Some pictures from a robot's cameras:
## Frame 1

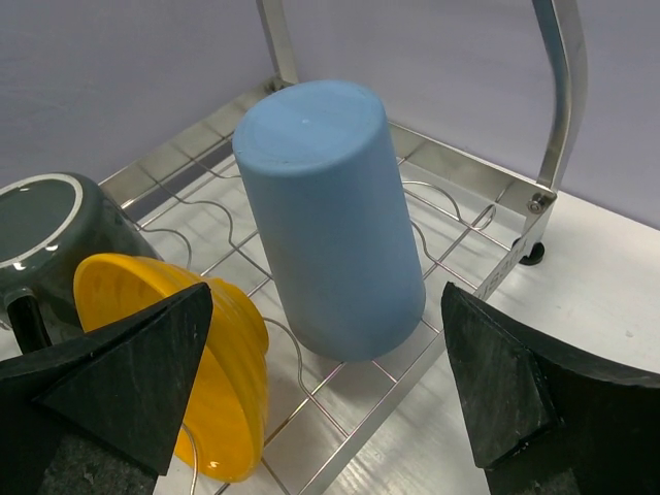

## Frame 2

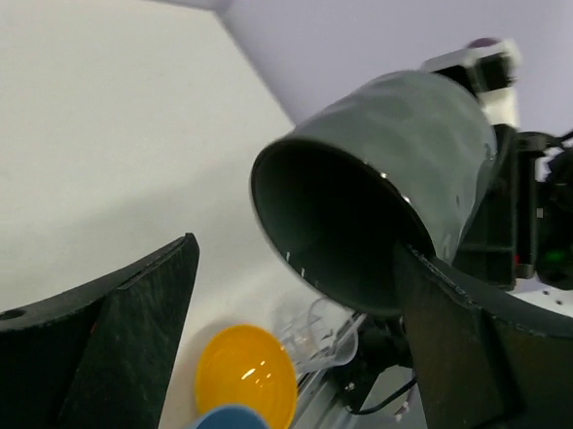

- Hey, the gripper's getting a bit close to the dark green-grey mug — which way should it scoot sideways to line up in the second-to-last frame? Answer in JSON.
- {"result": "left"}
